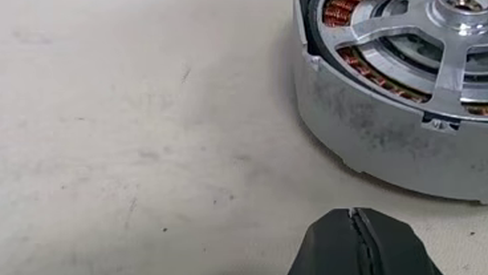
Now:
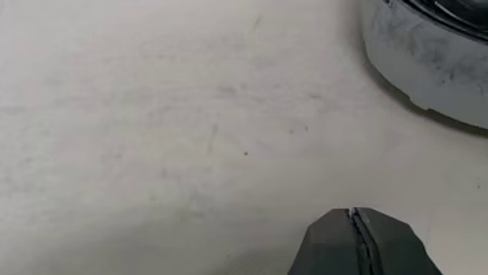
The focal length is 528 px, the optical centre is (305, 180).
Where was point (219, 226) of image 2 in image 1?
out of view
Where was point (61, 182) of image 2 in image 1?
out of view
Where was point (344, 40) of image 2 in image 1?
[276, 93]
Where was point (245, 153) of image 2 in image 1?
[165, 229]
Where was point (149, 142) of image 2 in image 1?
[60, 221]
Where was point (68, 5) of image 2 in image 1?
out of view
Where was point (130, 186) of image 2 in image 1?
[36, 274]
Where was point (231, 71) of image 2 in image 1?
[155, 133]
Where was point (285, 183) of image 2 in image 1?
[206, 263]
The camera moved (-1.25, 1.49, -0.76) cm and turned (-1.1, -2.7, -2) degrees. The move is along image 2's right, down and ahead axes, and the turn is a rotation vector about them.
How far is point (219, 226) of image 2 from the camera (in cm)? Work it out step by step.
In image 1: out of view, so can't triangulate
Depth ≈ 11.8 cm
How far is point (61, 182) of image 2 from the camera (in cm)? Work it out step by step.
In image 1: out of view, so can't triangulate
Depth ≈ 12.5 cm
